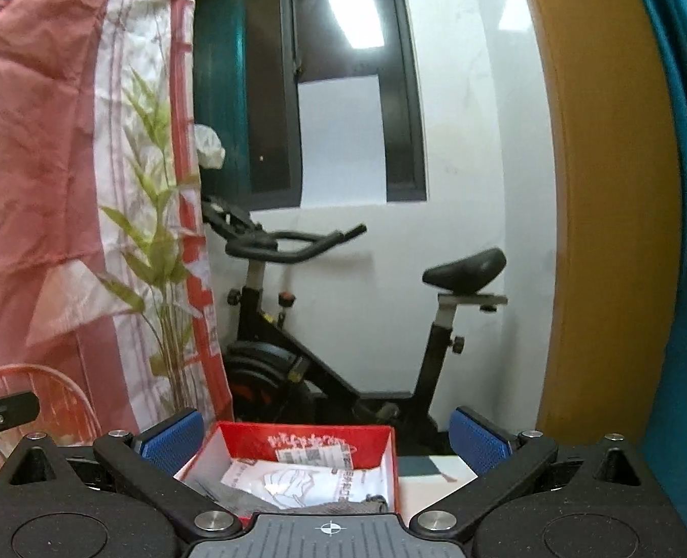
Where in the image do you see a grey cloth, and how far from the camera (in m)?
(238, 499), 0.447 m

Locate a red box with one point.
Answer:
[309, 436]

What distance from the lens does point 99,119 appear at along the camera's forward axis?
594 mm

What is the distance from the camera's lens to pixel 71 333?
542 millimetres

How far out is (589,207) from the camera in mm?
610

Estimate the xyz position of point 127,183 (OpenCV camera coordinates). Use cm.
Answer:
(-45.4, -21.6, 69.8)

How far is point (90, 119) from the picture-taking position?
570mm

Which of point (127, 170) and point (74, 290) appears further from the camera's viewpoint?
point (127, 170)

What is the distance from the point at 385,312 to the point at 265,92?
1046 mm

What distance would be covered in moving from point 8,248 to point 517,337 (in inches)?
49.02

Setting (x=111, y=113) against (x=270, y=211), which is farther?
(x=270, y=211)

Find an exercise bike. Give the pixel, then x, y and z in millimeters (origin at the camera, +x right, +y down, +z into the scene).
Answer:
(318,369), at (-75, 274, 1134)

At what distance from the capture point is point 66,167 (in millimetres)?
528

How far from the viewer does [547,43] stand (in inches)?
22.42

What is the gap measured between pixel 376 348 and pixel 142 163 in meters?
0.988

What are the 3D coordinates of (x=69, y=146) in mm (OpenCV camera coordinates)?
(-490, -259, 528)

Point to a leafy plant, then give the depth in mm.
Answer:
(157, 255), 801 mm

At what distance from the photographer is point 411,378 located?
1.350 metres

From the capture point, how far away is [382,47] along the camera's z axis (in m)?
1.307

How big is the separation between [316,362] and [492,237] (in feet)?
2.379
